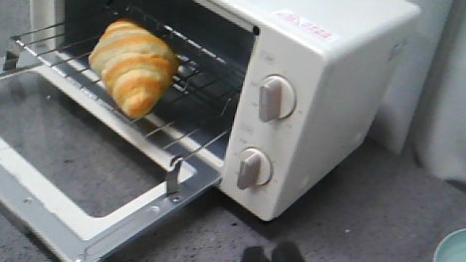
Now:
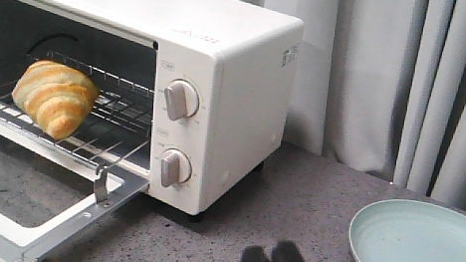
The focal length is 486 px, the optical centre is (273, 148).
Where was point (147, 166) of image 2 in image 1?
[222, 157]
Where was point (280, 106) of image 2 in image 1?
[373, 104]
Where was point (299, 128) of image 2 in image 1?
[382, 121]
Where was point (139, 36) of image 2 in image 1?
[238, 16]
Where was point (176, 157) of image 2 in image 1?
[258, 159]
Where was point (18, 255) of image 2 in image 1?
[80, 251]
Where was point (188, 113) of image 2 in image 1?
[281, 114]
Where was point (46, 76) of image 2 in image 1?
[127, 43]
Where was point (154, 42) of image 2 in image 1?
[255, 27]
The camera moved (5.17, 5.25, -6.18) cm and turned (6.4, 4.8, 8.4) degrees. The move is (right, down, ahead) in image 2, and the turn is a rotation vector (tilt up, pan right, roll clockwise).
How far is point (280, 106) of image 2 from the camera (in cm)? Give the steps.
In image 1: (373, 104)
Lens distortion: small
Without the rotation = (373, 104) rotated by (-6.4, -4.8, -8.4) degrees = (327, 148)
Disparity in x = 327 − 280 = 47 px
Pixels from centre = 327 − 273 = 54 px
Depth = (focal length × move right − pixels from centre × move ahead) ÷ disparity = (486 × 5.17 − 54 × (-6.18)) ÷ 47 = (2512.62 − (-333.72)) ÷ 47 = 2846.34 ÷ 47 = 60.6 cm
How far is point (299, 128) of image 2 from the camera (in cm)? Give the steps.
In image 1: (382, 121)
Lens distortion: small
Without the rotation = (382, 121) rotated by (-6.4, -4.8, -8.4) degrees = (339, 163)
Disparity in x = 339 − 299 = 40 px
Pixels from centre = 339 − 273 = 66 px
Depth = (focal length × move right − pixels from centre × move ahead) ÷ disparity = (486 × 5.17 − 66 × (-6.18)) ÷ 40 = (2512.62 − (-407.88)) ÷ 40 = 2920.5 ÷ 40 = 73.0 cm
